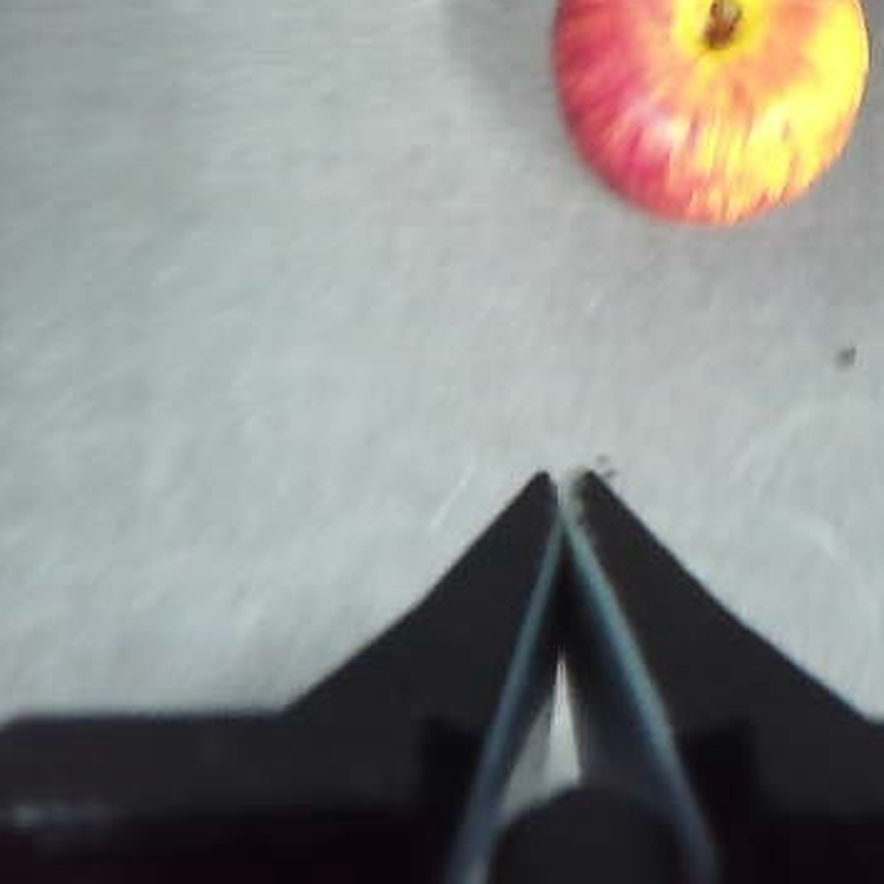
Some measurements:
[INFO] Euclidean distance to the apple from fingertips (millimeters): 136
